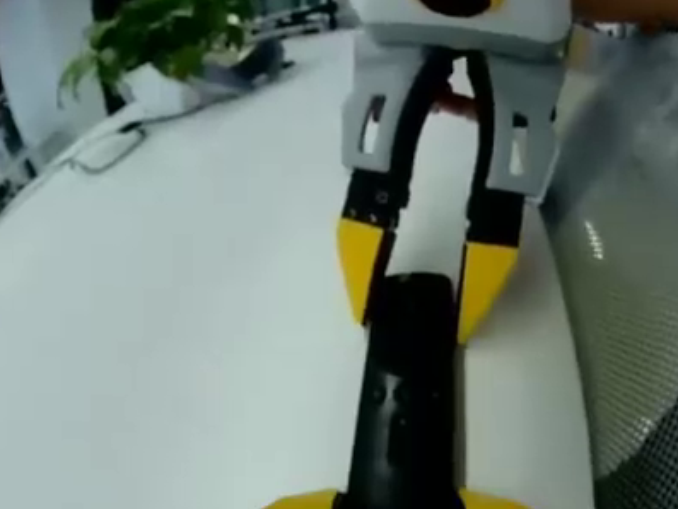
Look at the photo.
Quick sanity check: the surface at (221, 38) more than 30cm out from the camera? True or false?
true
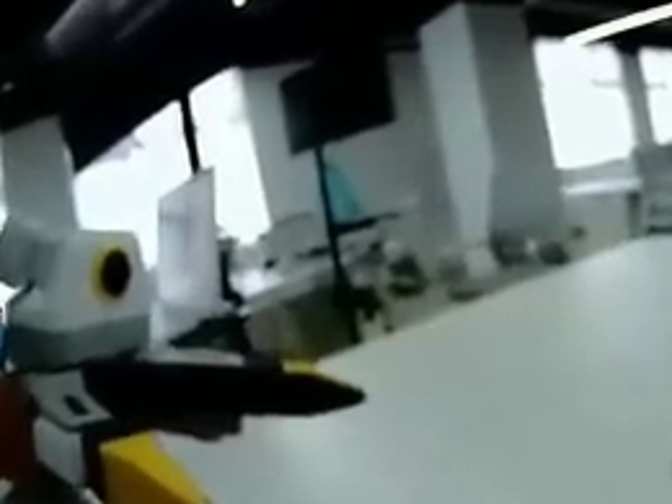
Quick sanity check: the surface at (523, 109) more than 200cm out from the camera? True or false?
true
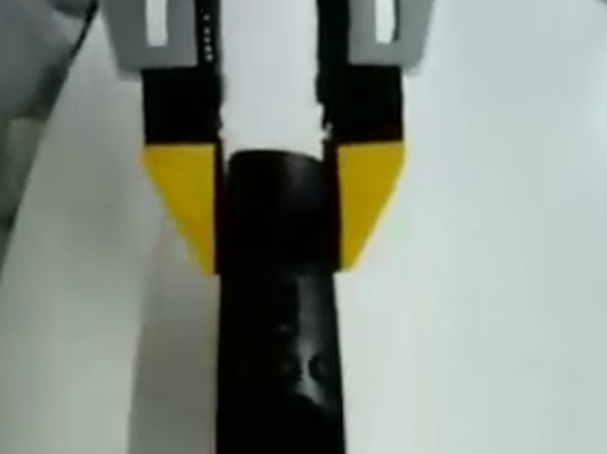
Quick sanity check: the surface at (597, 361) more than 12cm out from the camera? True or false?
true
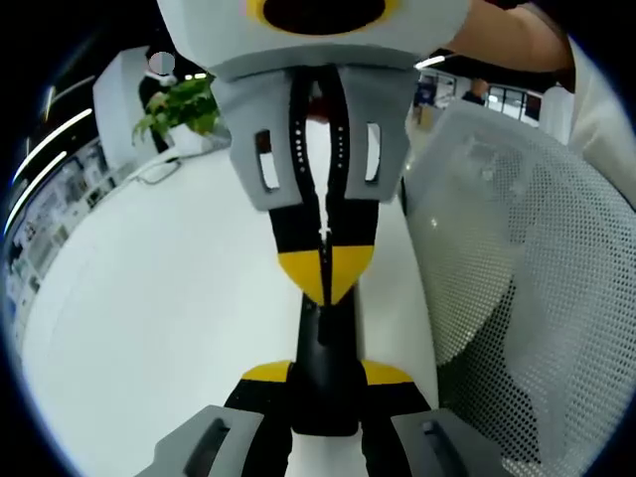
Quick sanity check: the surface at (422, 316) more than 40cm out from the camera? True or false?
false
